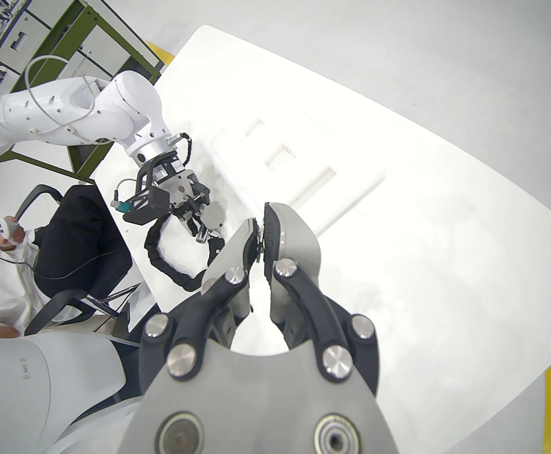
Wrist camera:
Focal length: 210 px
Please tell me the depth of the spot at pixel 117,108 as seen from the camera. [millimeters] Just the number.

290

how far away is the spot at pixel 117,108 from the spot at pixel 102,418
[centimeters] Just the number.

62.5

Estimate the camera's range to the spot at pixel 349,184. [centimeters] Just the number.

31.6

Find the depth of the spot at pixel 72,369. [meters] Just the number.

0.367

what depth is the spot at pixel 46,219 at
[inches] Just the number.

69.1

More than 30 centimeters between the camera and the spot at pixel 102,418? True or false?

True

